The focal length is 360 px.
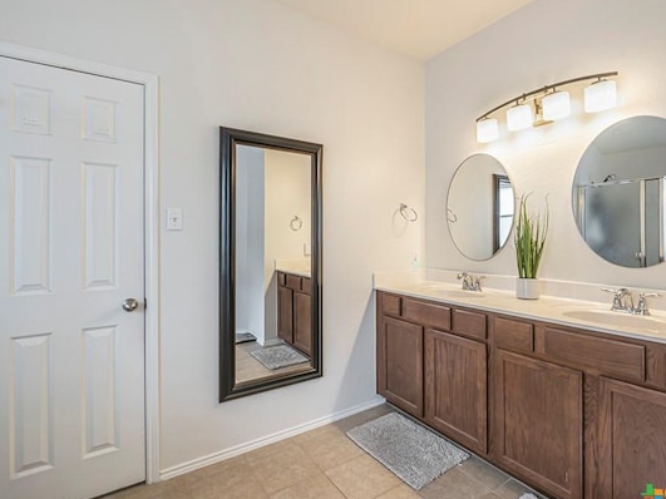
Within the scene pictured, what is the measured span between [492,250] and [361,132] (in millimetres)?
1227

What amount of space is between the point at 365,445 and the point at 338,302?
89cm

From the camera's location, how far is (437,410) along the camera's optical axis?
214 centimetres

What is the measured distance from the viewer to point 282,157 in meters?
2.20

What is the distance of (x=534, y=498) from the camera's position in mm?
1627

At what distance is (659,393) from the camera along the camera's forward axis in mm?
1234

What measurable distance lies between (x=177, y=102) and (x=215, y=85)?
232mm

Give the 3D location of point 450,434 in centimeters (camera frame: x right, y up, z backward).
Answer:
(69, -107, -204)

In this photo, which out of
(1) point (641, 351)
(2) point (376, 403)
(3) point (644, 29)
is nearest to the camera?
(1) point (641, 351)

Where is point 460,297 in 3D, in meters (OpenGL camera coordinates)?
(0.81, -0.31, -2.22)

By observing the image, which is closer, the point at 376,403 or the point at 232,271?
the point at 232,271

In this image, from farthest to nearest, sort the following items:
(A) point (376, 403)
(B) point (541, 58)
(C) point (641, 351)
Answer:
(A) point (376, 403)
(B) point (541, 58)
(C) point (641, 351)

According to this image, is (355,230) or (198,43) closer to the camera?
(198,43)

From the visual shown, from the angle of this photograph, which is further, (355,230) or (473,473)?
(355,230)

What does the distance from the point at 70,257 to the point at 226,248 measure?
2.24ft

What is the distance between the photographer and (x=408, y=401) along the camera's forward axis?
235cm

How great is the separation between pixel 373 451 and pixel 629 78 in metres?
2.42

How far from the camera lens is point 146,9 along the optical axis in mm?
1830

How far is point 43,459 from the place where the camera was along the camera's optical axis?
164cm

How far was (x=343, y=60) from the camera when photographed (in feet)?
8.02

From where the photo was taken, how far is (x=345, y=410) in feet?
8.13

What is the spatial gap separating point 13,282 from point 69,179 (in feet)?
1.62

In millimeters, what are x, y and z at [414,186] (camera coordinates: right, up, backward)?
(659, 507, -2847)
